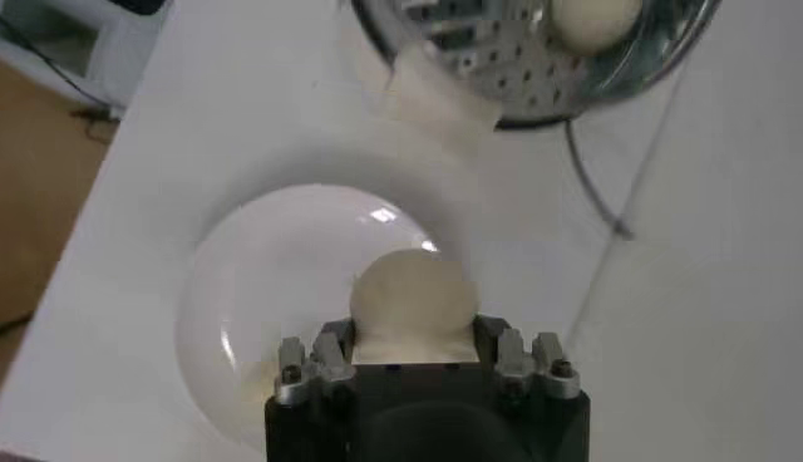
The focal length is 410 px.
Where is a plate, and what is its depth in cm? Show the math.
Pixel: (252, 301)
Opposite edges: (190, 392), (364, 194)
Span in pixels = sqrt((364 - 190)^2 + (392 - 194)^2) = 264 px
Actual span ≈ 28.4 cm
Distance from the camera = focal length * actual span / span in pixels = 410 * 28.4 / 264 = 44.1 cm
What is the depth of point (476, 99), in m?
0.293
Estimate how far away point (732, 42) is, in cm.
56.4
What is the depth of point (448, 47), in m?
0.344
